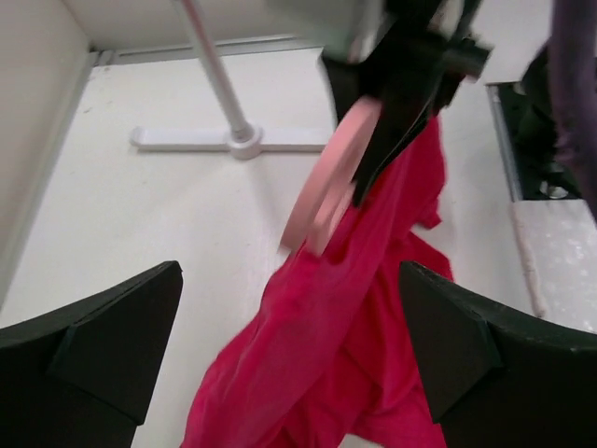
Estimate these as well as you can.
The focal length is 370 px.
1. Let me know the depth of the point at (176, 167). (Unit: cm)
Around 56.9 centimeters
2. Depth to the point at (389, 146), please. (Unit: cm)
Around 20.8 centimeters
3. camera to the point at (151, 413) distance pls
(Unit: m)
Around 0.426 meters
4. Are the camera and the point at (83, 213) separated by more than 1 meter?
No
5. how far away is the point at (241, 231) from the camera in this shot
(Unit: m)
Around 0.509 meters
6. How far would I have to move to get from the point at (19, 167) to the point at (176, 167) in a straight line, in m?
Around 0.256 meters
